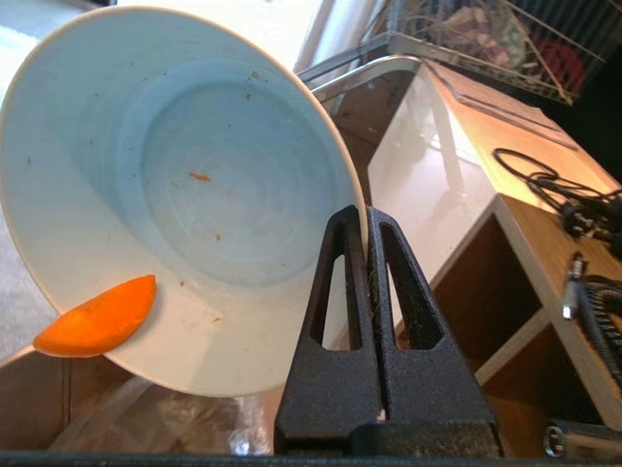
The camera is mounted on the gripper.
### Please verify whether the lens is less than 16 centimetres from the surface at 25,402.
no

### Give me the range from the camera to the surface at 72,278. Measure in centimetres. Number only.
15.3

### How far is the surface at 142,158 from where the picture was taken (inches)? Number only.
6.6

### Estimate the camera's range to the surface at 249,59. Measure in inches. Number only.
5.0

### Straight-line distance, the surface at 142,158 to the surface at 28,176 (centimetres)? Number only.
3.9

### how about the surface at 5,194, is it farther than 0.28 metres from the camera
no

